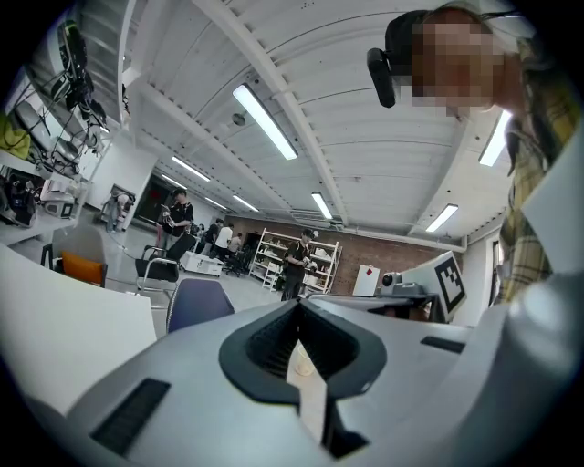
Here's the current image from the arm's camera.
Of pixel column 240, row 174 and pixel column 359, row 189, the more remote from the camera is pixel column 240, row 174.
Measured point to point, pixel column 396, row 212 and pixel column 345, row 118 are 260 cm apart.
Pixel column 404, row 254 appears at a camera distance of 340 cm.
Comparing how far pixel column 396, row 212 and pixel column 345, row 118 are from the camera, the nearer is pixel column 345, row 118.
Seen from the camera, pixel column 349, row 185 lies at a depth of 270 cm.
